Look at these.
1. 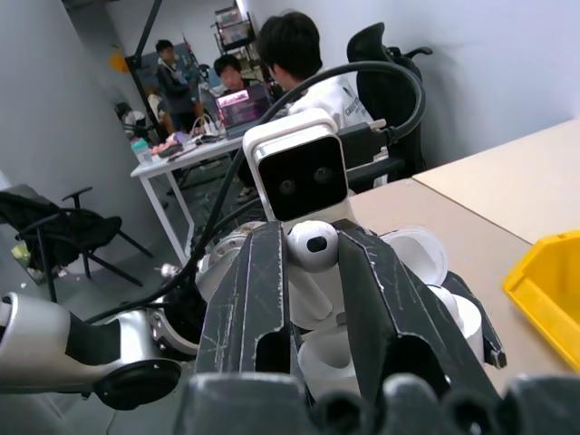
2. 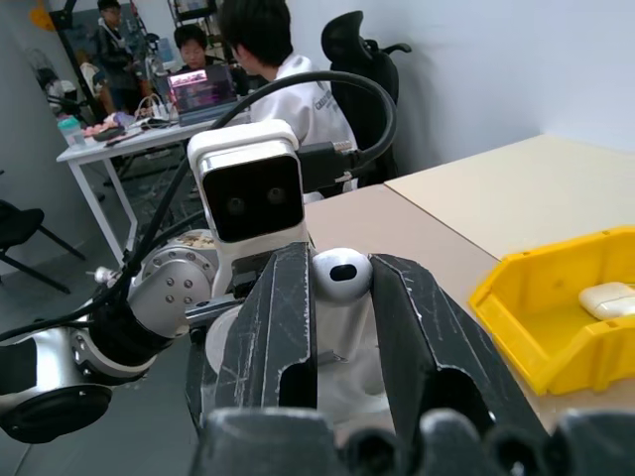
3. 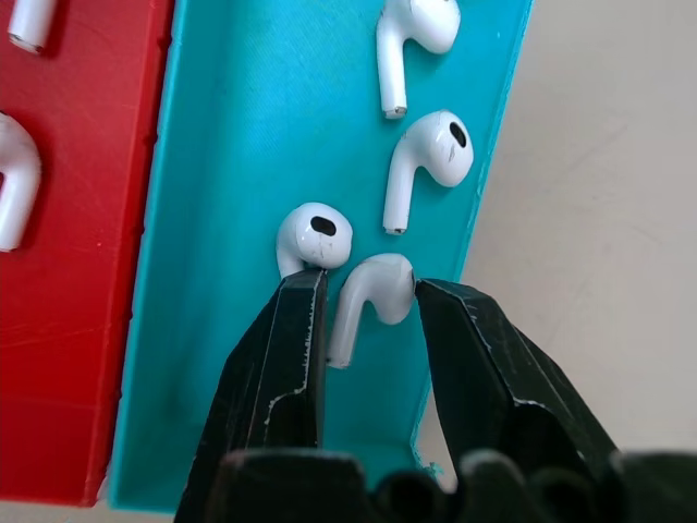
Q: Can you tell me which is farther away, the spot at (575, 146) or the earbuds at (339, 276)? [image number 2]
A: spot at (575, 146)
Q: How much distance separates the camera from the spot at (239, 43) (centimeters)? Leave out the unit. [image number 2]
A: 111.8
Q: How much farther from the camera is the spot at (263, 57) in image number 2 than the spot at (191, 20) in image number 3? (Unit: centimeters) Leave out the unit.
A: 104.9
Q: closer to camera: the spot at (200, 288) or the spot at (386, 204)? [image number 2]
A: spot at (200, 288)
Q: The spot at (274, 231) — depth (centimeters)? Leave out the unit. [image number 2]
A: 17.4
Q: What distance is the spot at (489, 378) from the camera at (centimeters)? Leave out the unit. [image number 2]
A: 6.0
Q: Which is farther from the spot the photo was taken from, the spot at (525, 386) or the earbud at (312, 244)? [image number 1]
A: earbud at (312, 244)
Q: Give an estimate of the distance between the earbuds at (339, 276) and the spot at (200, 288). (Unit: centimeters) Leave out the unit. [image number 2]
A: 16.1
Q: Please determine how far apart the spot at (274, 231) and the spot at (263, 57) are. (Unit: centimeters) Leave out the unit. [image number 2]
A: 109.4
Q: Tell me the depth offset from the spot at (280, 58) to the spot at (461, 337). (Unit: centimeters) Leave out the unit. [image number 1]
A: -112.2
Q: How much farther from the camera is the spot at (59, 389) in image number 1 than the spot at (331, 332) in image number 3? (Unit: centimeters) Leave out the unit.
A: 16.2
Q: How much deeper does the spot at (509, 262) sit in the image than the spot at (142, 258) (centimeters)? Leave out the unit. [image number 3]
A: 3.6
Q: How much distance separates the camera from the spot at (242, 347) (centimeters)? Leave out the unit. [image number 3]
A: 7.1
